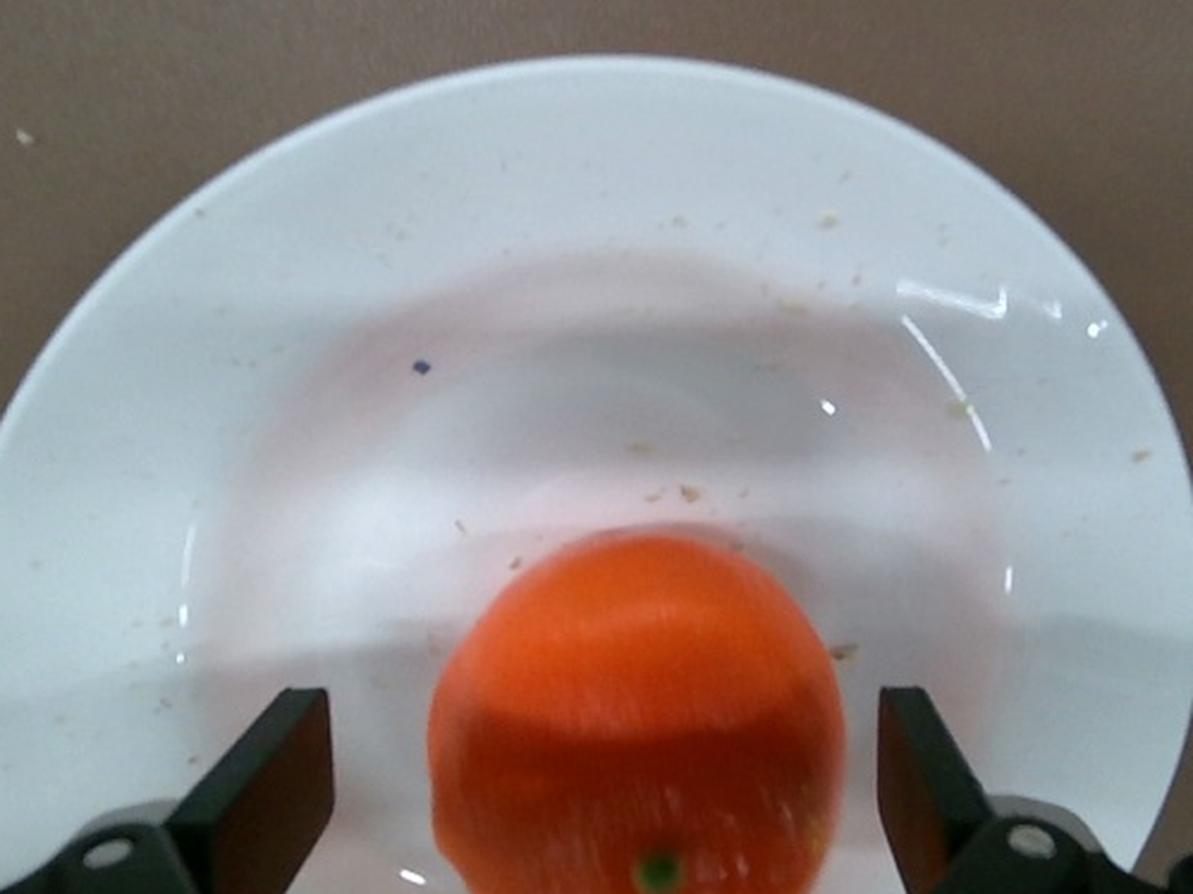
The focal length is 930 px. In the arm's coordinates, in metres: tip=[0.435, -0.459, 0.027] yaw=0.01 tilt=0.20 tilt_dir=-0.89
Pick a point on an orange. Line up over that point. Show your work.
Orange: at (641, 732)
Where the gripper would land: (607, 706)
Error right in the picture ≈ 0.004 m
Error up in the picture ≈ 0.012 m (measured in the arm's xy plane; from this camera angle, the point appears below the landing spot)
Picture right, in the arm's axes = (cos(yaw), sin(yaw)) = (cos(0.01), sin(0.01)) = (1.000, 0.010)
Picture up, in the arm's axes = (-sin(yaw), cos(yaw)) = (-0.010, 1.000)
Move = error right × picture right + error up × picture up = 0.004 × (1.000, 0.010) + 0.012 × (-0.010, 1.000) = (0.004, 0.012) m
New position = tip + move = (0.435, -0.459) + (0.004, 0.012) = (0.439, -0.447) m
Length of the move = √(0.004² + 0.012²) = 0.013 m
Lined up to begin with (within 0.02 m)? 0.013 < 0.02, so yes
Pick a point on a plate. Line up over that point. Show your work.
Plate: at (565, 252)
Where the gripper would land: (607, 706)
Error right in the picture ≈ -0.003 m
Error up in the picture ≈ 0.078 m
Picture right, in the arm's axes = (cos(yaw), sin(yaw)) = (cos(0.01), sin(0.01)) = (1.000, 0.010)
Picture up, in the arm's axes = (-sin(yaw), cos(yaw)) = (-0.010, 1.000)
Move = error right × picture right + error up × picture up = -0.003 × (1.000, 0.010) + 0.078 × (-0.010, 1.000) = (-0.004, 0.078) m
New position = tip + move = (0.435, -0.459) + (-0.004, 0.078) = (0.431, -0.381) m
Length of the move = √((-0.004)² + 0.078²) = 0.078 m
Lined up to begin with (within 0.02 m)? 0.078 ≥ 0.02, so no
